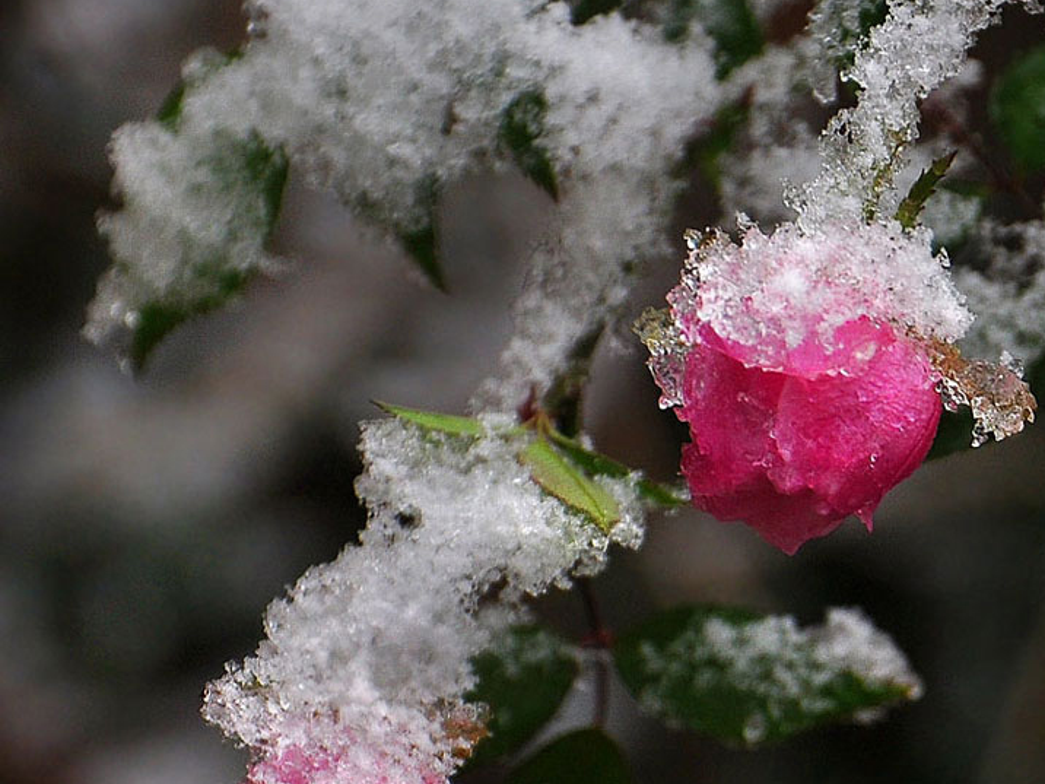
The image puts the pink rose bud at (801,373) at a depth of 19 cm.
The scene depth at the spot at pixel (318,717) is 22 cm.
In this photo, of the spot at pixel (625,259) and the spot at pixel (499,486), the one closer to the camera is the spot at pixel (499,486).
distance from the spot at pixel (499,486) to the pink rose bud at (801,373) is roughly 4 cm
